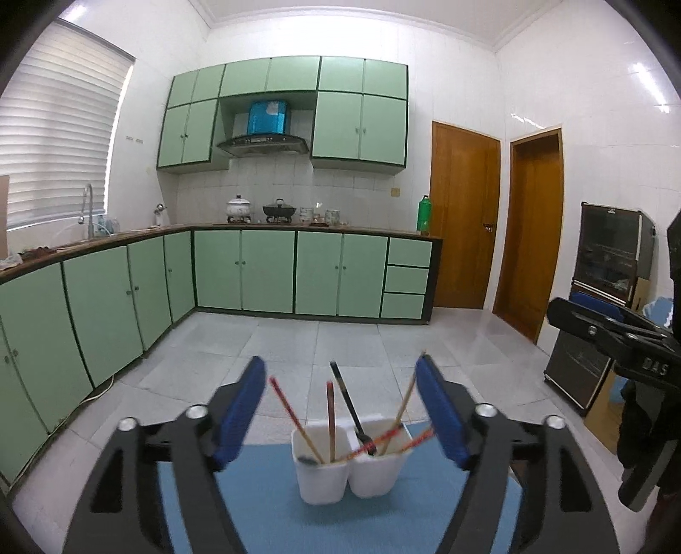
Question: Which of the spot at pixel x=272, y=77 and the spot at pixel x=202, y=210 is at the greater distance from the camera?
Answer: spot at pixel x=202, y=210

Question: Is the spot at pixel x=388, y=408 nearer the camera than the spot at pixel x=364, y=275, or is it the reverse?
Answer: spot at pixel x=388, y=408

Question: So how far away from us is the spot at pixel x=352, y=295 in this picture (feet)?
Answer: 6.9

Question: Distance of the spot at pixel x=326, y=121 from the lens (feet)?
Answer: 5.8

Question: How far from the spot at pixel x=272, y=77 is the spot at pixel x=202, y=210 (feet)?
Answer: 4.9

Question: depth from camera for the spot at pixel x=545, y=164
In feet, please.
Answer: 5.5

